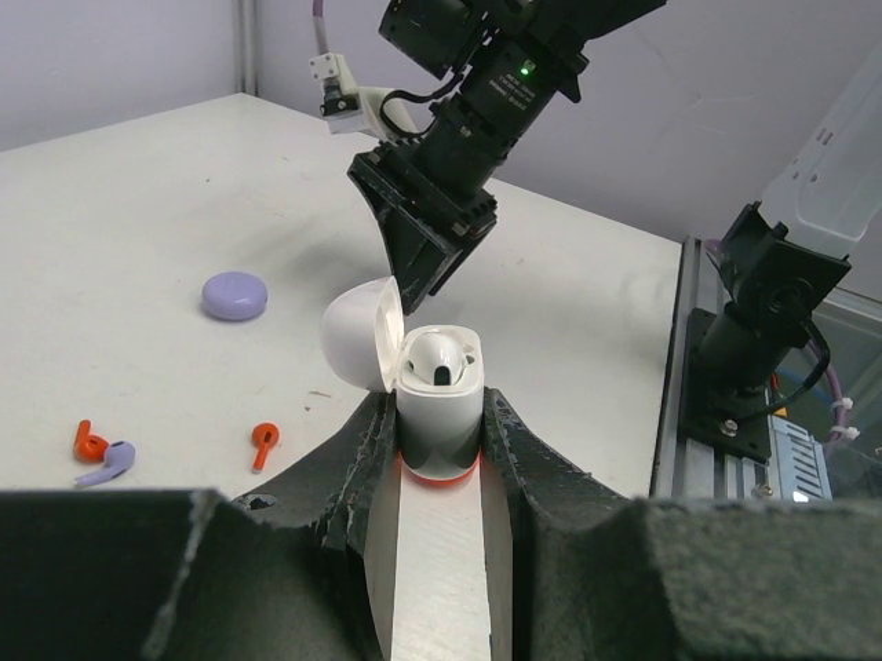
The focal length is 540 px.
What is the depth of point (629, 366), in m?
0.476
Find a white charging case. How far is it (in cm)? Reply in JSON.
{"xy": [365, 347], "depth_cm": 11.8}
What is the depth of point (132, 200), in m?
0.532
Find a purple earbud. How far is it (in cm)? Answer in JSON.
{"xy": [120, 453], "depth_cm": 30.5}
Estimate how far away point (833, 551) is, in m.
0.032
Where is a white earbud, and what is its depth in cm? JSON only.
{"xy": [436, 357], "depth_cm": 12.4}
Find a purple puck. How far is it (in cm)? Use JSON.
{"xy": [234, 296], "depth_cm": 41.9}
